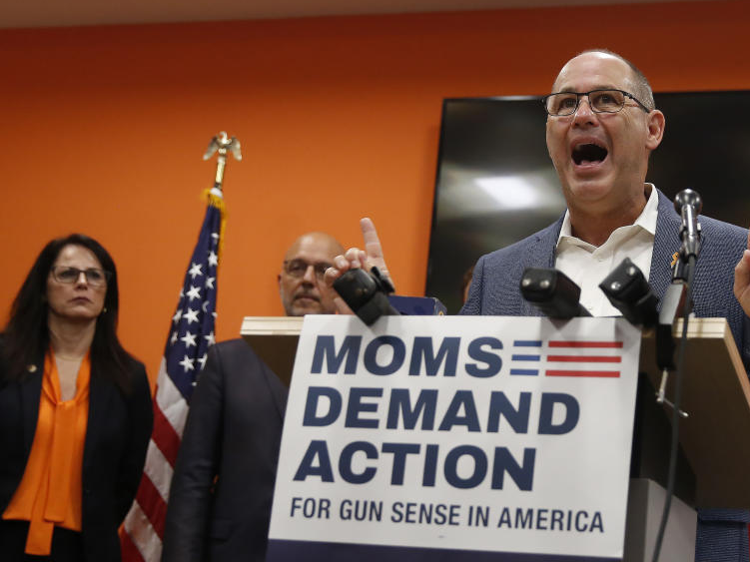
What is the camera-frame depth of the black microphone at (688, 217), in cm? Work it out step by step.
Edges: (687, 188), (687, 255)
Real span across the view ~ 8.9 cm
Apparent span = 255 - 188 = 67 px
Focal length ~ 1050 px
Distance = focal length * real span / apparent span = 1050 * 8.9 / 67 = 139.5 cm
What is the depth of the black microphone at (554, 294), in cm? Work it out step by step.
Edges: (527, 268), (587, 316)
Real span across the view ~ 9.4 cm
Apparent span = sqrt((587 - 527)**2 + (316 - 268)**2) = 77 px
Distance = focal length * real span / apparent span = 1050 * 9.4 / 77 = 128.2 cm
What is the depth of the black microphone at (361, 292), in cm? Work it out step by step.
Edges: (351, 269), (390, 315)
Real span across the view ~ 8.2 cm
Apparent span = sqrt((390 - 351)**2 + (315 - 269)**2) = 60 px
Distance = focal length * real span / apparent span = 1050 * 8.2 / 60 = 143.5 cm
